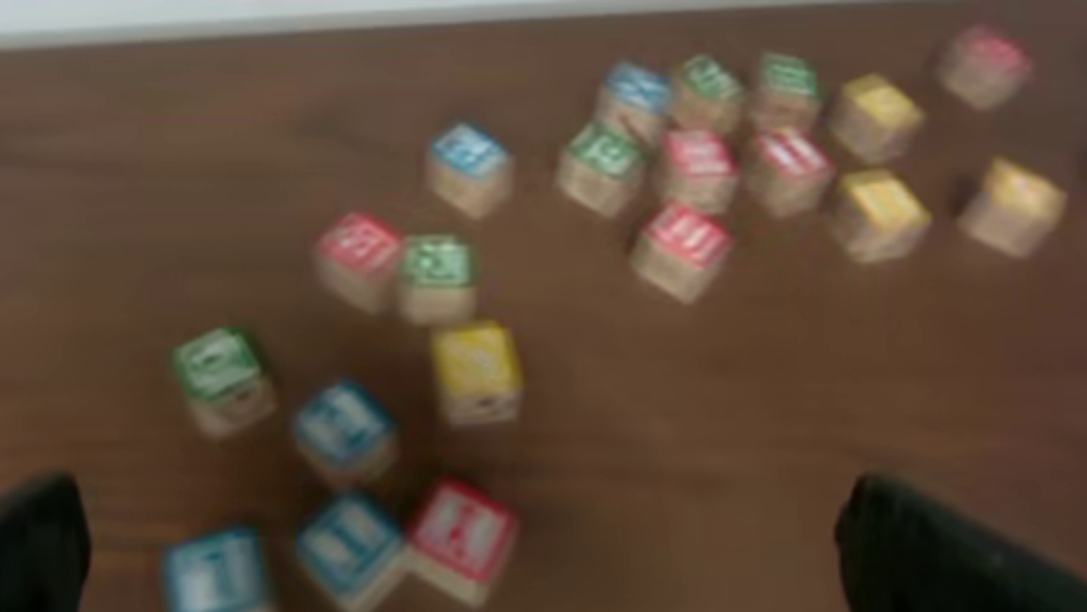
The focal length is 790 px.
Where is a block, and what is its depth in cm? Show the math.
Position in the image: (213, 567)
Endpoints: (169, 602), (265, 580)
Size in the image = sqrt((265 - 169)**2 + (602 - 580)**2) = 98 px
Actual size ~ 3.4 cm
Distance from the camera = focal length * actual size / size in the image = 790 * 3.4 / 98 = 27.4 cm
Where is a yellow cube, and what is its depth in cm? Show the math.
Position in the image: (480, 386)
Endpoints: (471, 326), (485, 422)
Size in the image = sqrt((485 - 471)**2 + (422 - 326)**2) = 97 px
Actual size ~ 4.3 cm
Distance from the camera = focal length * actual size / size in the image = 790 * 4.3 / 97 = 35.0 cm
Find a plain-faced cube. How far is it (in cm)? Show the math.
Position in the image: (227, 389)
Endpoints: (200, 336), (245, 427)
Size in the image = sqrt((245 - 200)**2 + (427 - 336)**2) = 102 px
Actual size ~ 4.5 cm
Distance from the camera = focal length * actual size / size in the image = 790 * 4.5 / 102 = 34.9 cm
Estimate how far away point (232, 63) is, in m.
0.51
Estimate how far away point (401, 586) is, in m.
0.31
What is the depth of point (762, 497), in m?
0.34
